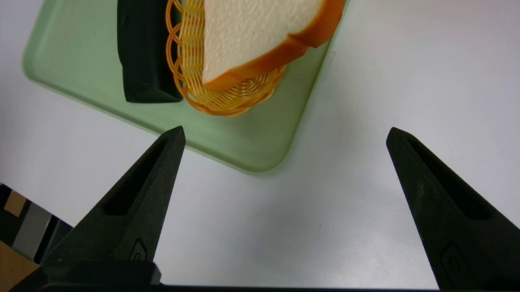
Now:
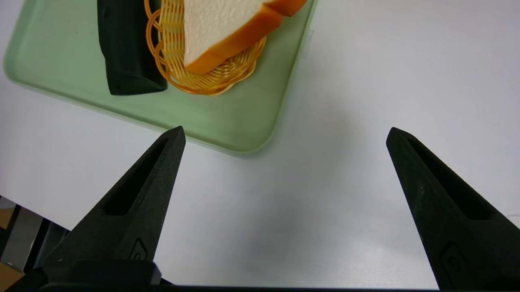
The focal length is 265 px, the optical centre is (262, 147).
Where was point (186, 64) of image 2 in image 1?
[204, 81]
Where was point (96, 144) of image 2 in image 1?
[109, 150]
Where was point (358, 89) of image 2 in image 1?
[377, 118]
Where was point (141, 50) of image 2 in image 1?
[160, 64]
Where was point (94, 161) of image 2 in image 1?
[107, 166]
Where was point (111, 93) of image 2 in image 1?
[127, 100]
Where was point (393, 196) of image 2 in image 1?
[404, 230]
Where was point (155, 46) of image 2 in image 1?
[174, 62]
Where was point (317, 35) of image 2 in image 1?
[339, 58]
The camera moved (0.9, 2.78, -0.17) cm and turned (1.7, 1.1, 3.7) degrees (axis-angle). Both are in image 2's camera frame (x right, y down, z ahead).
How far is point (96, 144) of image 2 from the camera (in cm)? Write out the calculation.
Same point in image 1: (109, 150)
Lens distortion: small
With the camera's turn undone = (109, 150) rotated by (-1.7, -1.1, -3.7) degrees = (103, 168)
Shift in y = 168 − 144 = 24 px
Pixels from centre = 168 − 147 = 21 px
Depth = (focal length × move down − pixels from centre × move ahead) ÷ shift = (265 × 2.78 − 21 × (-0.17)) ÷ 24 = (736.7 − (-3.57)) ÷ 24 = 740.27 ÷ 24 = 30.8 cm
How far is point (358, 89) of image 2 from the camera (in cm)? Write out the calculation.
Same point in image 1: (377, 118)
Lens distortion: small
With the camera's turn undone = (377, 118) rotated by (-1.7, -1.1, -3.7) degrees = (369, 119)
Shift in y = 119 − 89 = 30 px
Pixels from centre = 119 − 147 = -28 px
Depth = (focal length × move down − pixels from centre × move ahead) ÷ shift = (265 × 2.78 − (-28) × (-0.17)) ÷ 30 = (736.7 − 4.76) ÷ 30 = 731.94 ÷ 30 = 24.4 cm
